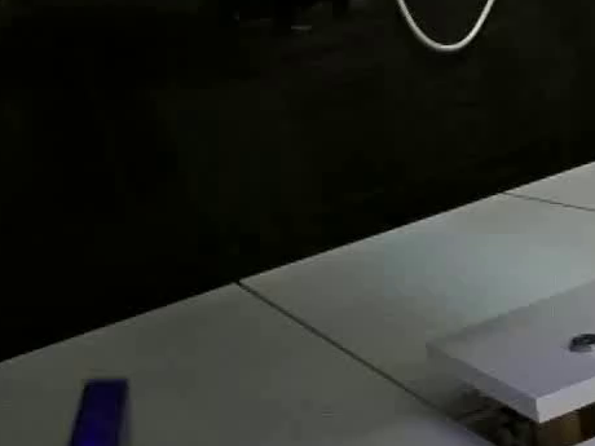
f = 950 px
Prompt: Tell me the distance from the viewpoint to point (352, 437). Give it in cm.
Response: 79.8 cm

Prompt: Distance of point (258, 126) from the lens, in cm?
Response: 127.8 cm

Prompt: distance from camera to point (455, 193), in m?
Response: 1.413 m

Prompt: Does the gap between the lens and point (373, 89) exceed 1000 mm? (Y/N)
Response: Y

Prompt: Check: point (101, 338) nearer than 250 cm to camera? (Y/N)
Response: Y

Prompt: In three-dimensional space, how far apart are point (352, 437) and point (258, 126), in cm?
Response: 58.0 cm

